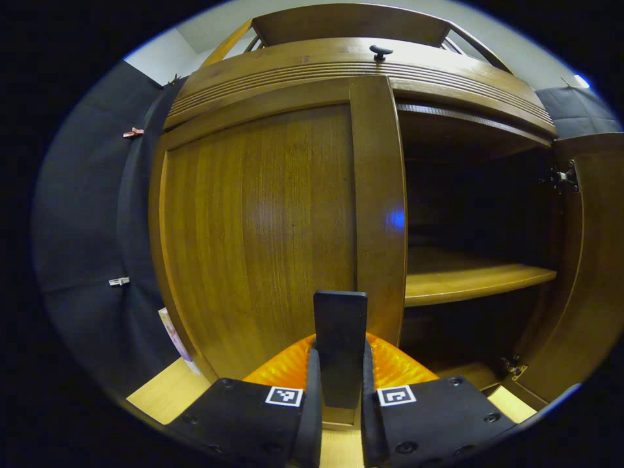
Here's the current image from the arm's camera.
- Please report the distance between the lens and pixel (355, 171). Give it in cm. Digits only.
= 14.7
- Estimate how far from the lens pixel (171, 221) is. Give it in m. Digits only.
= 0.215
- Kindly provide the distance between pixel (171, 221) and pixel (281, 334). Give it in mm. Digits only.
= 194
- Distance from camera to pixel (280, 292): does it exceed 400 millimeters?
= no
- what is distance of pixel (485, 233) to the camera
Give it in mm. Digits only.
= 340
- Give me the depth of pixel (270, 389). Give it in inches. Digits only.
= 2.5
